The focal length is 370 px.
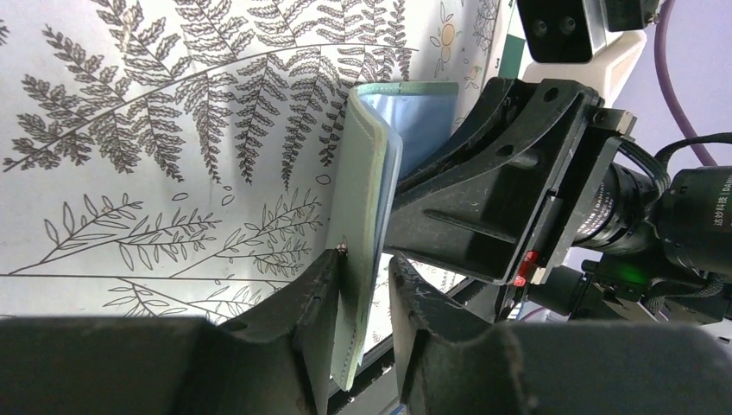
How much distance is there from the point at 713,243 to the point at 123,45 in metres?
0.254

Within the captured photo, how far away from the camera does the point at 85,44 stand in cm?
8.9

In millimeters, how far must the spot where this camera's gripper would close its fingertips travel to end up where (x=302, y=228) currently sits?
33

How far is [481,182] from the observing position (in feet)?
0.569

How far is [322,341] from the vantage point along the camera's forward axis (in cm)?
9.9

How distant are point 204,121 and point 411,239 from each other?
102mm

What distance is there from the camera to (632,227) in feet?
0.697

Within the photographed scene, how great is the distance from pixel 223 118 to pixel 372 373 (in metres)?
0.205

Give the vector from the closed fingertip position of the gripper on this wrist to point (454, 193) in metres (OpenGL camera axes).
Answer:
(0.042, 0.027, -0.022)

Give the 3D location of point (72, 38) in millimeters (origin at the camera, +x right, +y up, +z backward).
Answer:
(-70, 41, -87)

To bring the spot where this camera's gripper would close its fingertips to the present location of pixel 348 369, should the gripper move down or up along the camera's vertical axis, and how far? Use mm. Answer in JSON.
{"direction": "down", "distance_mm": 42}

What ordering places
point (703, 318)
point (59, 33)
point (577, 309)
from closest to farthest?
point (59, 33) < point (703, 318) < point (577, 309)

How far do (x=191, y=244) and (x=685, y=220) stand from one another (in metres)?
0.232

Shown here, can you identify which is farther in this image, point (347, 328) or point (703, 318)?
point (703, 318)

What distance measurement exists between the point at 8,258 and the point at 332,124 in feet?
0.366

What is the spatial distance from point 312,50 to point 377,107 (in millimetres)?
43

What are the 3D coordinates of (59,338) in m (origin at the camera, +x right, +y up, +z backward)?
(-0.027, -0.011, -0.033)

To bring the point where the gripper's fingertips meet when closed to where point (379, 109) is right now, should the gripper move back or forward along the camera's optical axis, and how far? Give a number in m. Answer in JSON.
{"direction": "forward", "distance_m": 0.023}

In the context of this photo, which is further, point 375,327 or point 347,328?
point 375,327

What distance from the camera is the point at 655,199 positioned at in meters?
0.209

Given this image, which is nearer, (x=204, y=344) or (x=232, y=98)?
(x=204, y=344)

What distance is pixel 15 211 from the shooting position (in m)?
0.089

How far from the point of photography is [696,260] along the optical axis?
7.53 inches

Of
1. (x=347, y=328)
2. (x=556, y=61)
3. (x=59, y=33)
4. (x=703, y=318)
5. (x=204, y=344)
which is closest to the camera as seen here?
(x=204, y=344)

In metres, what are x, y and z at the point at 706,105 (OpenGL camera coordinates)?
(0.531, 0.167, -0.576)

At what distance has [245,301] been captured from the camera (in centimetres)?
15.3

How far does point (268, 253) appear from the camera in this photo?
154mm
